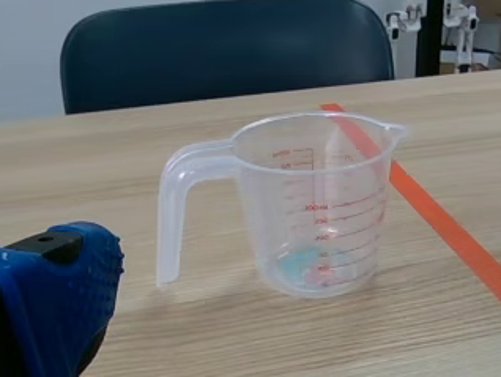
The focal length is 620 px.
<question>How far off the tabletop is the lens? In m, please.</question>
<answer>about 0.205 meters</answer>
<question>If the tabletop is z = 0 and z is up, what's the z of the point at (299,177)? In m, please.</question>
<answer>about 0.083 meters</answer>
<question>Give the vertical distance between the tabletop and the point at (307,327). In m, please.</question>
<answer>about 0.000 meters</answer>
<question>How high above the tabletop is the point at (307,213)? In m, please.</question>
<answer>about 0.061 meters</answer>
